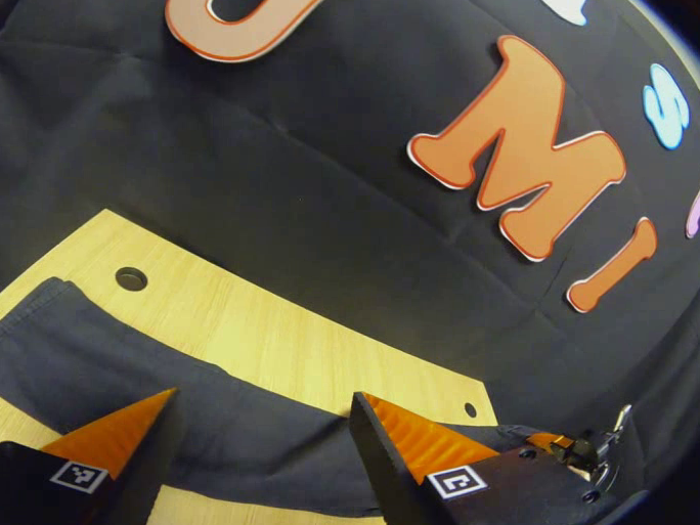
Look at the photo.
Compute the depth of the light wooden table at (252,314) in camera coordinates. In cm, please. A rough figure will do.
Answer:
The light wooden table at (252,314) lies at roughly 62 centimeters from the camera.
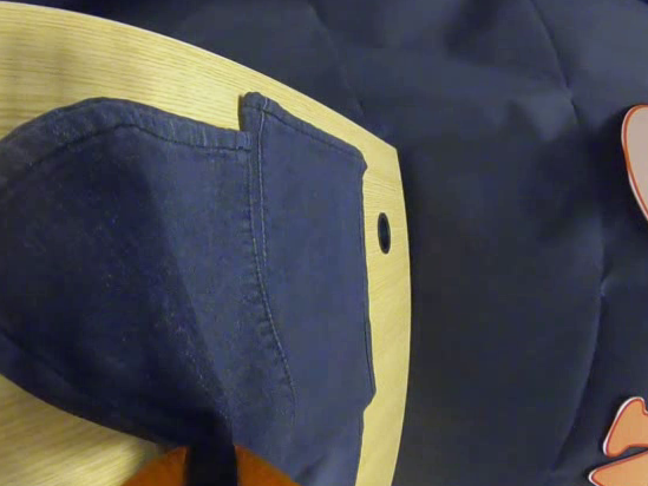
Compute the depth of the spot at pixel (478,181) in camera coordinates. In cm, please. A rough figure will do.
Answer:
The spot at pixel (478,181) lies at roughly 62 centimeters from the camera.
